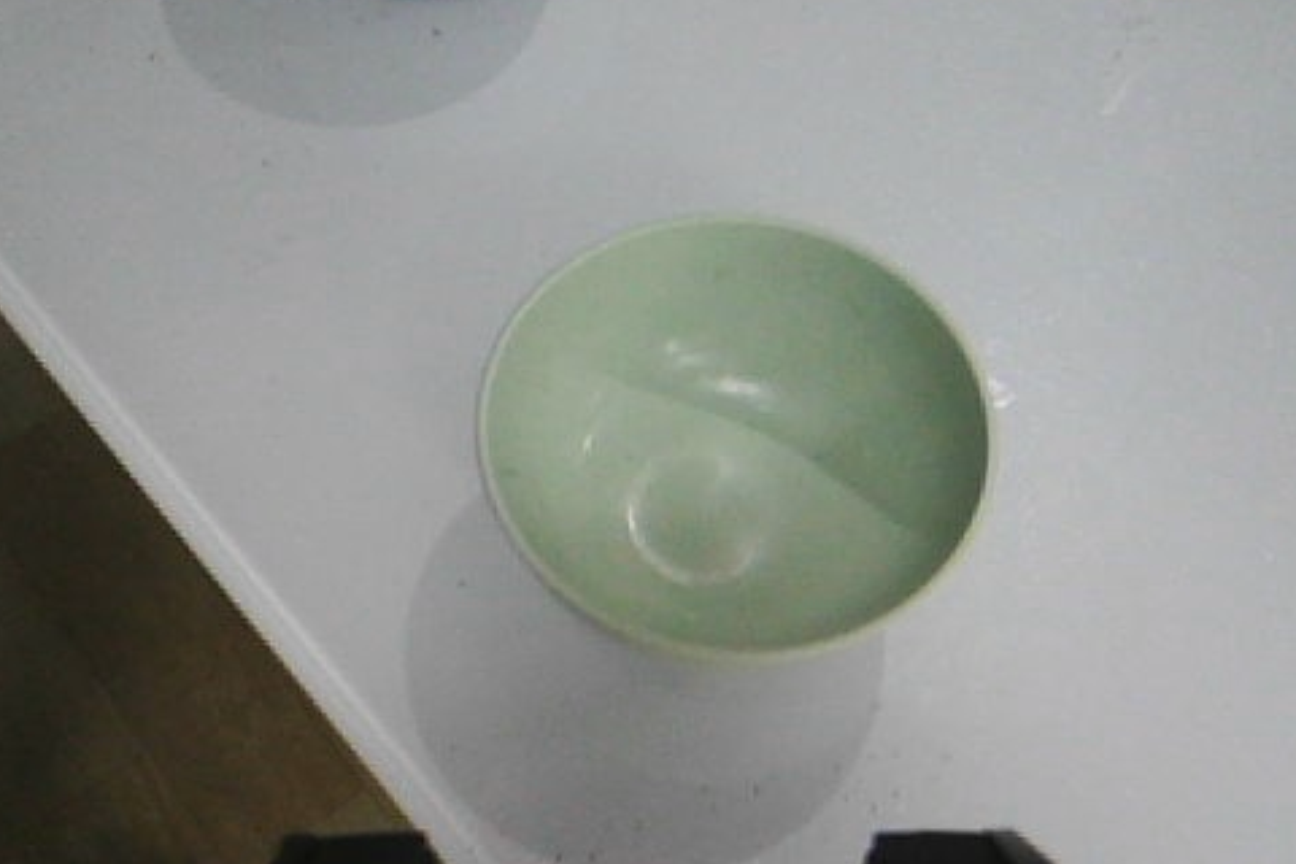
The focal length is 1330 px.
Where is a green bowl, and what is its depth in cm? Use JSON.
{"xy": [733, 425], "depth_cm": 39.4}
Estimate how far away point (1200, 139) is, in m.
0.468
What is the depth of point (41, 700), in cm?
120.4
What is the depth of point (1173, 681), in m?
0.385
